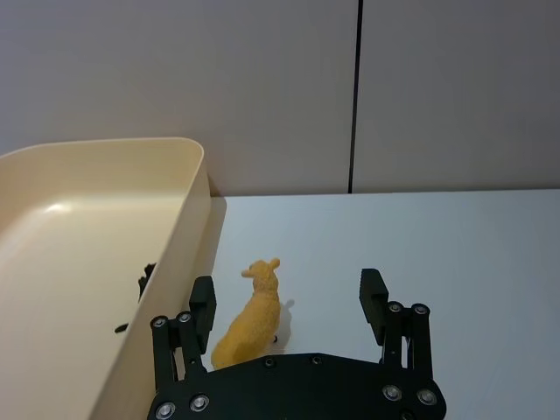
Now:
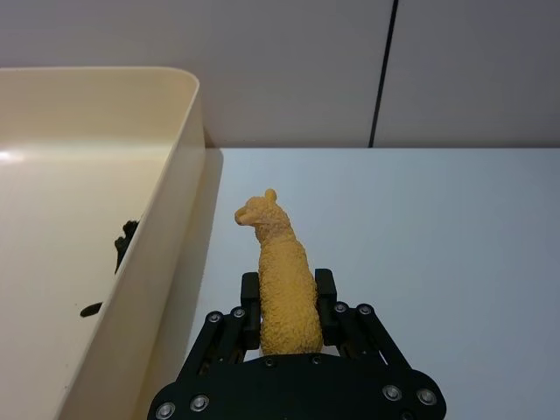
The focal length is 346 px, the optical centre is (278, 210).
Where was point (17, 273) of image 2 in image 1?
[68, 300]
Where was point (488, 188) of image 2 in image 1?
[443, 227]
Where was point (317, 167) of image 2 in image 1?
[302, 211]
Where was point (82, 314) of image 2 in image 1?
[116, 331]
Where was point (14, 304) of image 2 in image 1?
[66, 323]
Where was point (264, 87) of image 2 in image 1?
[257, 148]
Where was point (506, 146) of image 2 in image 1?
[467, 188]
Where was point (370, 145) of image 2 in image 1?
[349, 190]
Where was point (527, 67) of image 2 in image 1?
[471, 127]
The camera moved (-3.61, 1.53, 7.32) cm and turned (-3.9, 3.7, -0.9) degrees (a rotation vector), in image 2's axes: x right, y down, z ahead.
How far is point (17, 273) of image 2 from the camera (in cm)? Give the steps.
Match in image 1: (68, 300)
Lens distortion: small
Corrected for the turn = (68, 300) rotated by (3.9, -3.7, 0.9) degrees = (38, 275)
Parallax in x = 38 - 17 = 21 px
Pixels from centre = 38 - 278 = -240 px
Depth = (focal length * move right - pixels from centre * move ahead) / parallax = (346 * (-3.61) - (-240) * 7.32) / 21 = (-1249.06 - (-1756.8)) / 21 = 507.74 / 21 = 24.2 cm
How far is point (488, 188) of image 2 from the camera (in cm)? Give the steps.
Match in image 1: (443, 227)
Lens distortion: small
Corrected for the turn = (443, 227) rotated by (3.9, -3.7, 0.9) degrees = (416, 206)
Parallax in x = 416 - 488 = -72 px
Pixels from centre = 416 - 278 = 138 px
Depth = (focal length * move right - pixels from centre * move ahead) / parallax = (346 * (-3.61) - 138 * 7.32) / (-72) = (-1249.06 - 1010.16) / (-72) = -2259.22 / (-72) = 31.4 cm
